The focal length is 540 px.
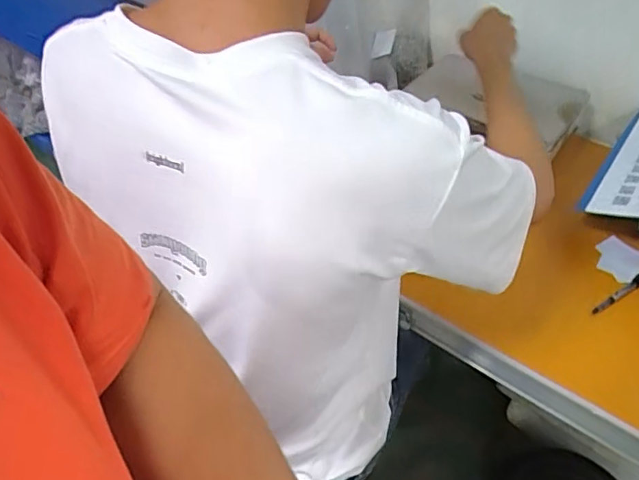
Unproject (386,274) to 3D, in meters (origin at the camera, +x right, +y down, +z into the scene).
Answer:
(0.057, 0.030, 0.466)

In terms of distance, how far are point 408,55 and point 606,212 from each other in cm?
58.6

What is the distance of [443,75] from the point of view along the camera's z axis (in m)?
1.182

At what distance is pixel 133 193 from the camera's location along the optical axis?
0.475m

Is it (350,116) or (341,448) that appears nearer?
(350,116)

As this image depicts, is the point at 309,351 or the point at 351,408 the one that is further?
the point at 351,408

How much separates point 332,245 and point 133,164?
189 mm

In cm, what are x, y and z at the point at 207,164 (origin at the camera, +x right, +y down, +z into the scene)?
(-8.9, -5.9, 42.4)

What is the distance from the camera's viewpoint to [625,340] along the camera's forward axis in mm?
743

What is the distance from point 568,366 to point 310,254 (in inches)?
19.69

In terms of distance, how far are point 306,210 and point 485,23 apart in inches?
21.75

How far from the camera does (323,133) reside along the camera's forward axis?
0.393 metres

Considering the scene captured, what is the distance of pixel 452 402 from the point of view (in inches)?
53.88

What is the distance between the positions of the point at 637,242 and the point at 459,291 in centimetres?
33.7

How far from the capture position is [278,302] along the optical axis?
1.491ft

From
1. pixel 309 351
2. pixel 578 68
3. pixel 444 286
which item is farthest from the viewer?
pixel 578 68

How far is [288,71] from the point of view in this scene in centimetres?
39.6

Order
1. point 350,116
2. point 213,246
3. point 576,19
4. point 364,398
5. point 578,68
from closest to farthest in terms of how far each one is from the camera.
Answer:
1. point 350,116
2. point 213,246
3. point 364,398
4. point 576,19
5. point 578,68

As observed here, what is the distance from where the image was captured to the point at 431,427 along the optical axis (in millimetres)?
1385

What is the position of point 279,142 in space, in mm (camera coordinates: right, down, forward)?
(-30, -72, 401)

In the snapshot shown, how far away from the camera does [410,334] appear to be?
33.27 inches

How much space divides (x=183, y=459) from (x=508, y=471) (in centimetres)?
122.6

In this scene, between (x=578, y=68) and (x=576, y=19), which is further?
(x=578, y=68)
